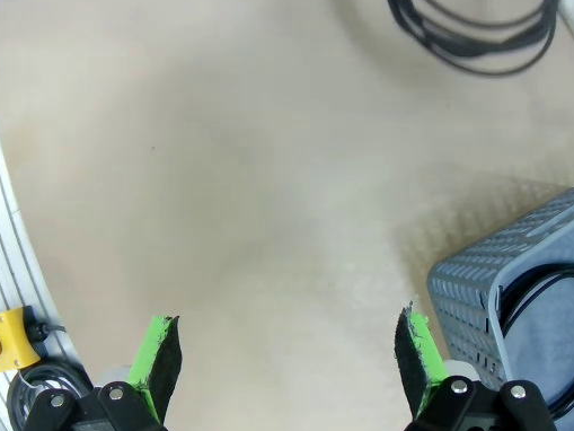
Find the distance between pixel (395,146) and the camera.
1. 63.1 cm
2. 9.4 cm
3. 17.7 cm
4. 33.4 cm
4
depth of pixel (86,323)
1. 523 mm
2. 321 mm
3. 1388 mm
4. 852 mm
2
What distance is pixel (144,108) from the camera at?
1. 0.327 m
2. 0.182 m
1
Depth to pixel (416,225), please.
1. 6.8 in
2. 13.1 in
2
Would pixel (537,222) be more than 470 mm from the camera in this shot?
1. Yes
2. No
2
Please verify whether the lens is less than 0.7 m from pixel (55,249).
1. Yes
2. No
1
